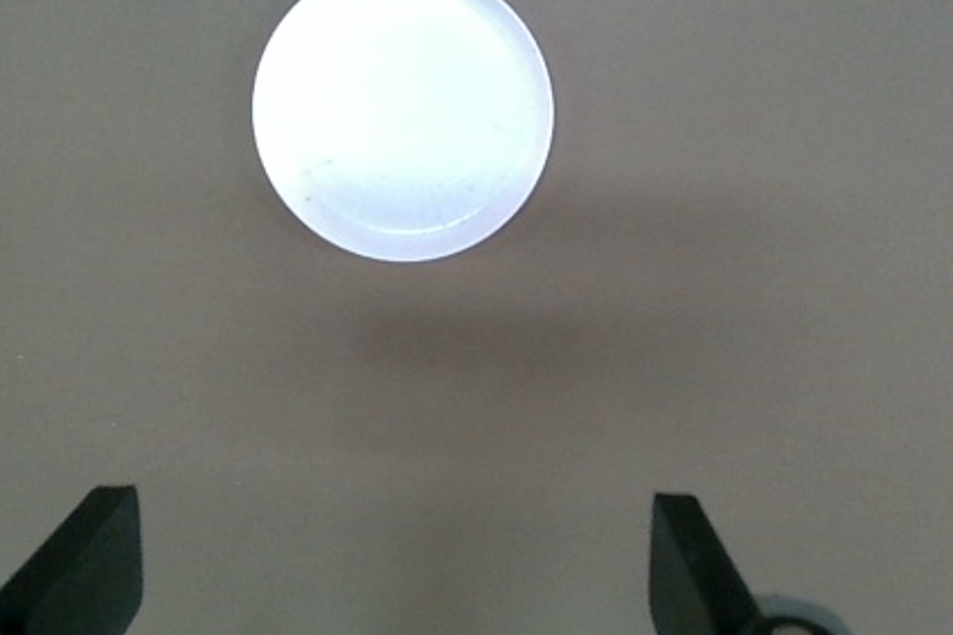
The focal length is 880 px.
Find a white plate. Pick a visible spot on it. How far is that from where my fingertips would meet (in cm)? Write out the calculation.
Where the fingertips would meet: pixel (403, 514), depth ≈ 16.4 cm
White plate: pixel (402, 82), depth ≈ 54.3 cm
Forward = object depth - fingertip depth = 54.3 - 16.4 = 37.9 cm
Right of the fingertips ≈ -2.6 cm
Down from the fingertips ≈ -13.1 cm
Distance = √(forward² + right² + down²) = √(37.9² + (-2.6)² + (-13.1)²) = 40.2 cm
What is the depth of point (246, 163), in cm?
56.1
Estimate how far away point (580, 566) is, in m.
0.611
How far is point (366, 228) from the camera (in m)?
0.560
